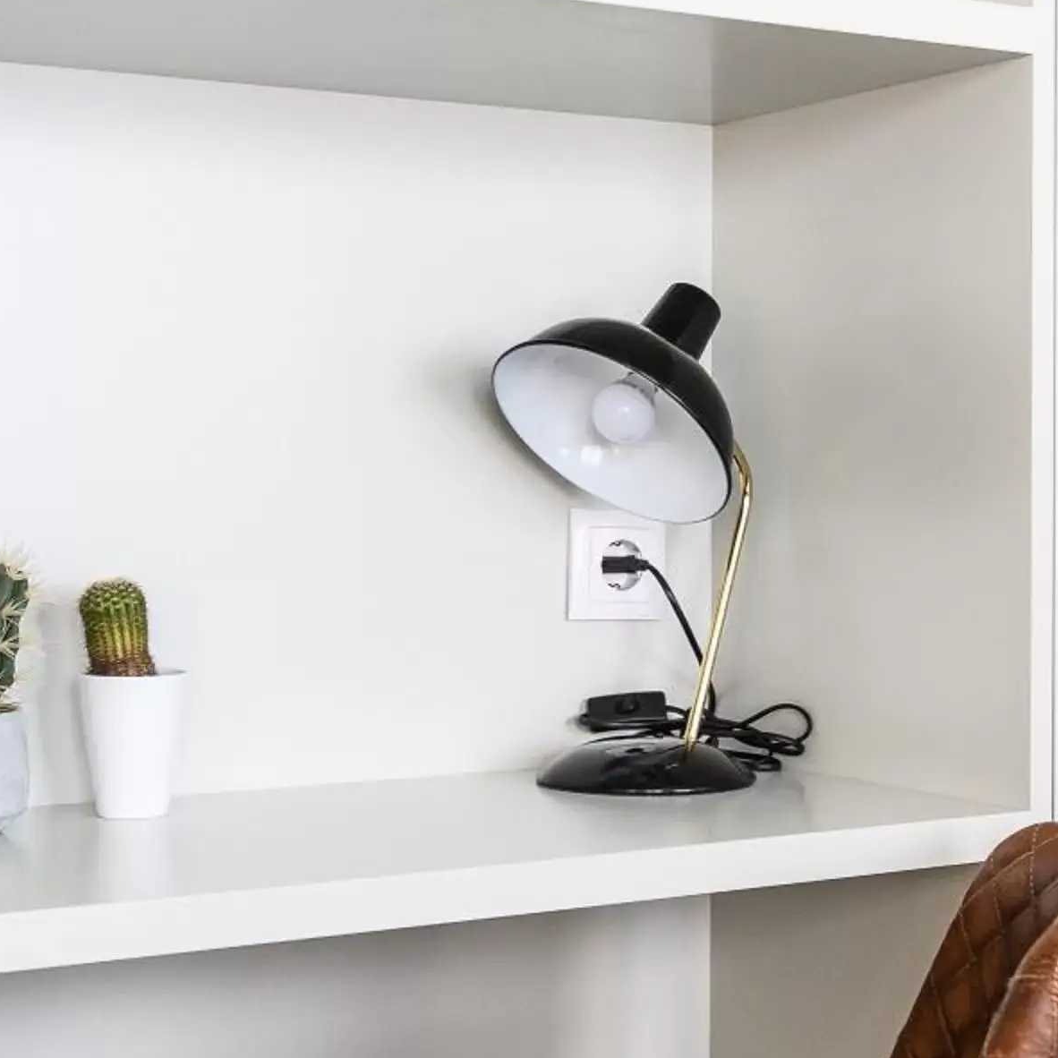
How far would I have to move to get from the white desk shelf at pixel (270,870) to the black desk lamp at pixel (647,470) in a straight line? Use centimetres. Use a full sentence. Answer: The distance separating the white desk shelf at pixel (270,870) and the black desk lamp at pixel (647,470) is roughly 52.6cm.
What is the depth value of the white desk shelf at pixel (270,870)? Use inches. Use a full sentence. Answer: From where the picture was taken, the white desk shelf at pixel (270,870) is about 78.4in away.
